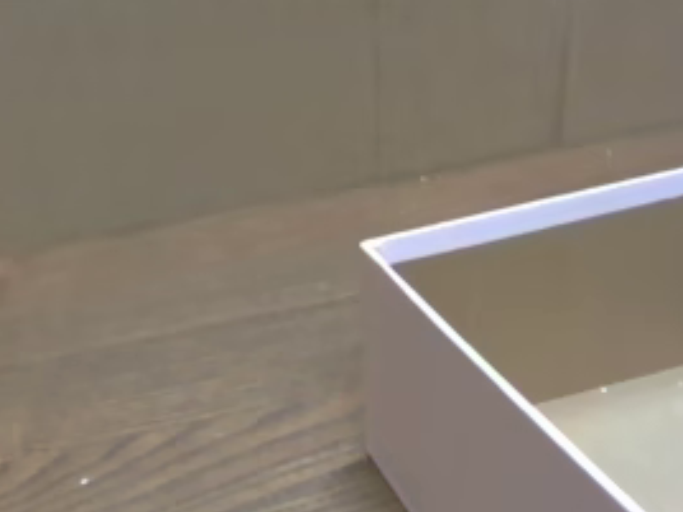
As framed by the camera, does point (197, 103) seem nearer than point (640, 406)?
No

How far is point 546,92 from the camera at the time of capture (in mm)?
669

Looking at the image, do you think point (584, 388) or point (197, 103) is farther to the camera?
point (197, 103)

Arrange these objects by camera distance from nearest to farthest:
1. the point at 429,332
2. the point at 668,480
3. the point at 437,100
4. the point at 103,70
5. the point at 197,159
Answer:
the point at 429,332
the point at 668,480
the point at 103,70
the point at 197,159
the point at 437,100

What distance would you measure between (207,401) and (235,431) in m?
0.03

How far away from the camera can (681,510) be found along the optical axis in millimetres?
332

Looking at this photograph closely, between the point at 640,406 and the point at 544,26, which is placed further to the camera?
the point at 544,26

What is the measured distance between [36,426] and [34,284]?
0.17 m

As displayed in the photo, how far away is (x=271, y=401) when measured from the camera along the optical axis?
406mm

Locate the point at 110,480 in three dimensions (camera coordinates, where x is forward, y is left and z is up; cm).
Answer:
(35.6, 10.3, -10.1)

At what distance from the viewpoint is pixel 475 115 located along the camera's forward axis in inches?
25.86

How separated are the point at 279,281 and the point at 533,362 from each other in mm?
190

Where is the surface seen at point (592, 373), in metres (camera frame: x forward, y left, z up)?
(0.388, -0.108, -0.052)

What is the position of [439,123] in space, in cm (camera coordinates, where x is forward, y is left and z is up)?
(65.0, -6.9, 9.7)

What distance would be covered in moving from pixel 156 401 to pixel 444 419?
0.18 metres

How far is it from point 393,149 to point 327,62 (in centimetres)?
8.7

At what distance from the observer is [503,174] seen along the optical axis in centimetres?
64.9

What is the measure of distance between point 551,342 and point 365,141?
0.980 feet

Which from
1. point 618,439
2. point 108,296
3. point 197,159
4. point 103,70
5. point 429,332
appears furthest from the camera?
point 197,159

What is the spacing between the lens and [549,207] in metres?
0.34

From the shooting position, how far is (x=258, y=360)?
439 mm

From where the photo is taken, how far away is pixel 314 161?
24.77 inches

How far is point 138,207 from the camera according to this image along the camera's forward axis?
59.6 centimetres
